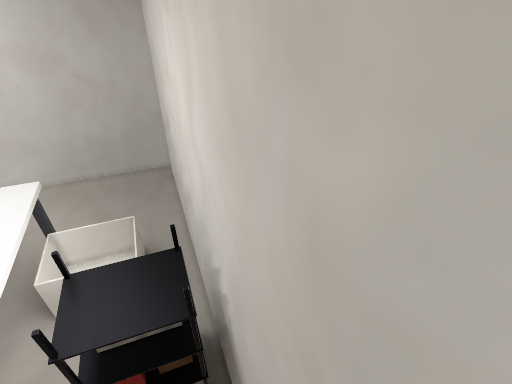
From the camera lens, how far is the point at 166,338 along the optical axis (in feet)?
4.463

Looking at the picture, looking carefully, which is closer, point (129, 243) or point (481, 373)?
point (481, 373)

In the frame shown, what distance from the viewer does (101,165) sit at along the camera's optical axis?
3325mm

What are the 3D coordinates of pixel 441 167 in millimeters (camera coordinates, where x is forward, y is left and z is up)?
(160, -102, 13)

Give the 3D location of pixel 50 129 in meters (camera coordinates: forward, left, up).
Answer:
(2.939, 2.076, 0.631)

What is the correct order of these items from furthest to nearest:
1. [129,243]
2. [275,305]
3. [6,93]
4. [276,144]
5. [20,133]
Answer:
[20,133], [6,93], [129,243], [275,305], [276,144]

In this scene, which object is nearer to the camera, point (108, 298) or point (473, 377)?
point (473, 377)

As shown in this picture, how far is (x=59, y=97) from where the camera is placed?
2.815m

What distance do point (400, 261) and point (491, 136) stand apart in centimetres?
10.2

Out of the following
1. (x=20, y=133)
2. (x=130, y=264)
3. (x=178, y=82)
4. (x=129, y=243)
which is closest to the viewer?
(x=178, y=82)

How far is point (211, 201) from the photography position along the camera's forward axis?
993 mm

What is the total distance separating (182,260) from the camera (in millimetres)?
1382

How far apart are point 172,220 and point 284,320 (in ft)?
8.073

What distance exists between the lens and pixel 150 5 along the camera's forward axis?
1.711 metres

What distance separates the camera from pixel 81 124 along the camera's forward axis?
301.6cm

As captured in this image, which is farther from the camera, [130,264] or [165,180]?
[165,180]

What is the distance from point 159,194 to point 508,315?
3.207 meters

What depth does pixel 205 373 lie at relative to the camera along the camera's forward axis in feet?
4.819

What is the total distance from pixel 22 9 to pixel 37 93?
0.683m

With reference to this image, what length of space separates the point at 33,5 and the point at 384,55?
3.266m

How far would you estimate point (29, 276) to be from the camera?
225.0 centimetres

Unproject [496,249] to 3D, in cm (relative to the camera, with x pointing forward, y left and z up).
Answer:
(14.1, -11.6, -2.8)

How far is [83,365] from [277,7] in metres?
1.552
